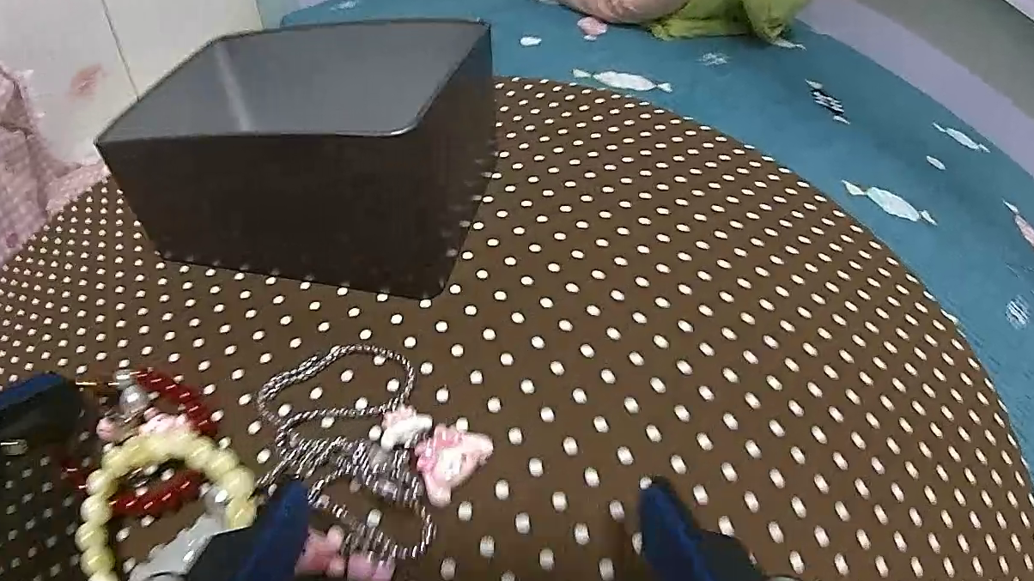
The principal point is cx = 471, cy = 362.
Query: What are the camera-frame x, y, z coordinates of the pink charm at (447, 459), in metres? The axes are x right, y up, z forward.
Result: -0.007, -0.032, 0.149
